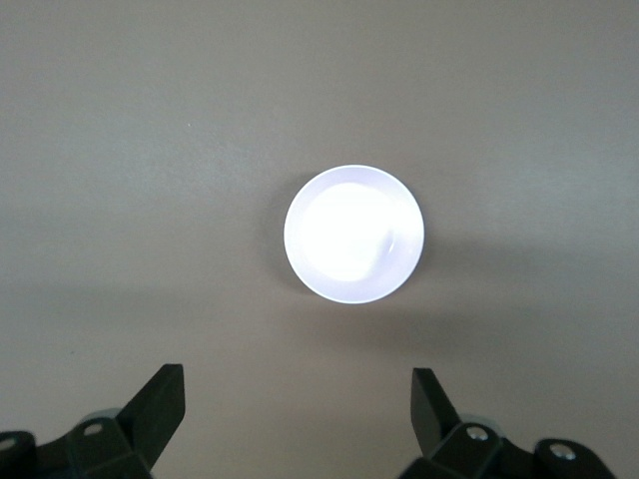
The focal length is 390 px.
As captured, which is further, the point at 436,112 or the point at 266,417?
the point at 266,417

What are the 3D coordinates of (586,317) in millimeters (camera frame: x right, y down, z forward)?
(266, 75, 387)

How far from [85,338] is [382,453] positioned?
1.074ft

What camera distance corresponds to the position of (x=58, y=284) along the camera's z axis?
38.3 cm

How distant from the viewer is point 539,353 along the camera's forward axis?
39.0 centimetres

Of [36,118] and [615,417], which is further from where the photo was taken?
[615,417]

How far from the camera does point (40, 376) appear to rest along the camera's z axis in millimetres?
393

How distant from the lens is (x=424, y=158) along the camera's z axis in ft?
1.22

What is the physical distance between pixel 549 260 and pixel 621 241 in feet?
0.24

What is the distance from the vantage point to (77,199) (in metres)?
0.38

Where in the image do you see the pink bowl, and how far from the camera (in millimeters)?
(354, 235), 377 millimeters

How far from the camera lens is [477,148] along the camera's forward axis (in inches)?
14.62

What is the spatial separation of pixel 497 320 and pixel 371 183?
0.19 metres

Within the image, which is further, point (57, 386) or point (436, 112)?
point (57, 386)

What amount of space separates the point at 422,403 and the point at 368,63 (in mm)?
323

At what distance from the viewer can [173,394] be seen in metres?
0.14

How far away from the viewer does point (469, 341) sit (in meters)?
0.39

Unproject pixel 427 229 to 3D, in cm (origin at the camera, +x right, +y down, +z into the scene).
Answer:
(10.3, -1.5, 38.0)
